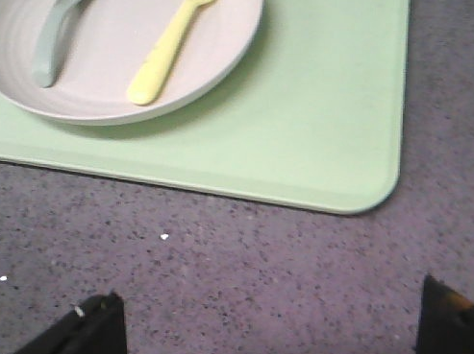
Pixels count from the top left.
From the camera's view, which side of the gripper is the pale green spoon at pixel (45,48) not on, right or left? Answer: right
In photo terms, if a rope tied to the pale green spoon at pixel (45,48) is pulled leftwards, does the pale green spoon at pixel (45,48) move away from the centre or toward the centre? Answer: away from the centre
